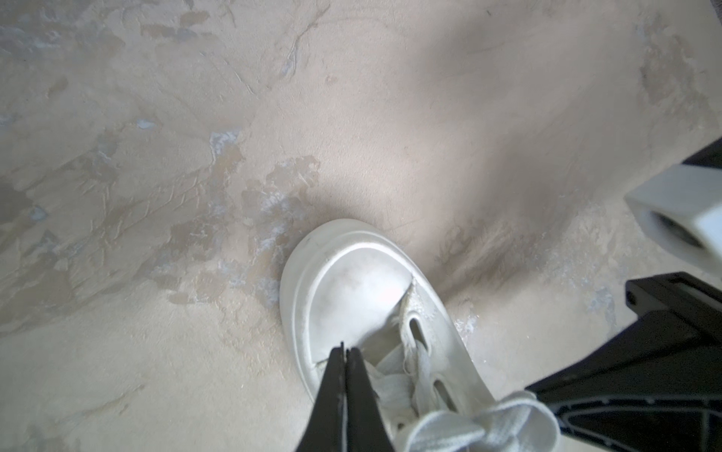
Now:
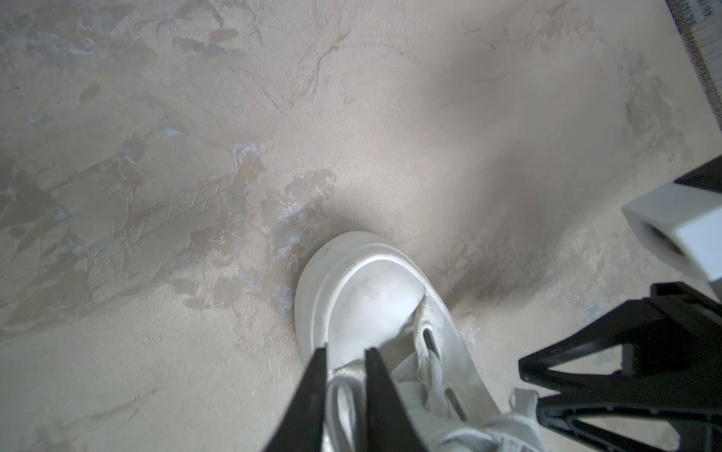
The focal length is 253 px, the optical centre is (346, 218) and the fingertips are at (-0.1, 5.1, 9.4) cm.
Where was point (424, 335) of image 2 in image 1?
[410, 326]
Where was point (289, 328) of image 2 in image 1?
[276, 320]
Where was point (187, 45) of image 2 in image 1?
[156, 31]
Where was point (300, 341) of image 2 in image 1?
[286, 333]
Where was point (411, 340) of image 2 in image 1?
[398, 331]
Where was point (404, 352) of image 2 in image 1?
[391, 343]
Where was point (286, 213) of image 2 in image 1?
[268, 203]
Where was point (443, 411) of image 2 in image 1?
[430, 404]
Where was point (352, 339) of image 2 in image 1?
[333, 331]
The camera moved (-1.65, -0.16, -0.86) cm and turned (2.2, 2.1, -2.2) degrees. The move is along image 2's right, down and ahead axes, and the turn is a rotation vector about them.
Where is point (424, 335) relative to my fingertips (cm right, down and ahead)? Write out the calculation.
Match in image 1: (410, 326)
Lens distortion: small
Corrected for the turn = (410, 326) rotated by (-2.2, -2.1, 2.2) degrees = (397, 339)
Disparity in x = 397 - 424 = -27 px
Pixels from centre = 397 - 346 = 51 px
Depth = (focal length * move right - pixels from centre * move ahead) / disparity = (253 * (-1.65) - 51 * (-0.86)) / (-27) = (-417.45 - (-43.86)) / (-27) = -373.59 / (-27) = 13.8 cm
Right of the camera: about 4.3 cm
Down from the camera: about 6.0 cm
From the fingertips = (right, down, depth) - fingertips = (4.3, 6.0, 13.8) - (-0.1, 5.1, 9.4) = (4.4, 0.9, 4.4) cm
Between the fingers? no
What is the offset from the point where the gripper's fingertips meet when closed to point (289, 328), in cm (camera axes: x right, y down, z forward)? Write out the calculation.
Match in image 1: (276, 320)
Lens distortion: small
Corrected for the turn = (276, 320) rotated by (-2.2, -2.1, 2.2) degrees = (260, 330)
Disparity in x = 260 - 289 = -29 px
Pixels from centre = 260 - 346 = -86 px
Depth = (focal length * move right - pixels from centre * move ahead) / disparity = (253 * (-1.65) - (-86) * (-0.86)) / (-29) = (-417.45 - 73.96) / (-29) = -491.41 / (-29) = 16.9 cm
Right of the camera: about -3.8 cm
Down from the camera: about 6.8 cm
From the fingertips = (right, down, depth) - fingertips = (-3.8, 6.8, 16.9) - (-0.1, 5.1, 9.4) = (-3.7, 1.7, 7.5) cm
Between the fingers? no
